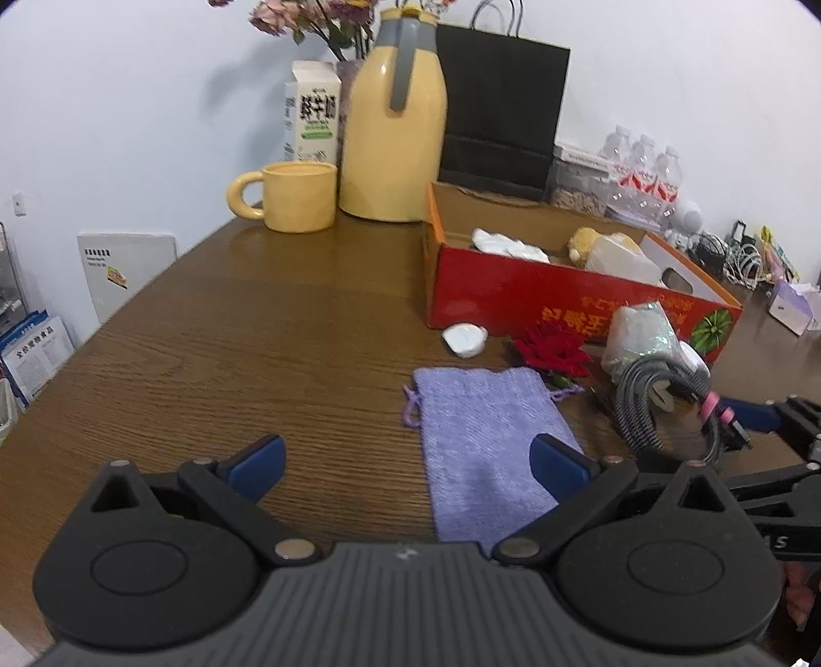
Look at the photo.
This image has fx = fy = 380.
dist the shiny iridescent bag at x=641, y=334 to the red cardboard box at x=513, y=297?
10.0 cm

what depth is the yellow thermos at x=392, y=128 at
43.2 cm

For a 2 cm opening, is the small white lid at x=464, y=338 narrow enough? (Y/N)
N

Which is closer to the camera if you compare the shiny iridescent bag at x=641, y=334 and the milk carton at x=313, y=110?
the shiny iridescent bag

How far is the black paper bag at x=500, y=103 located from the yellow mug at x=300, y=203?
36.8 cm

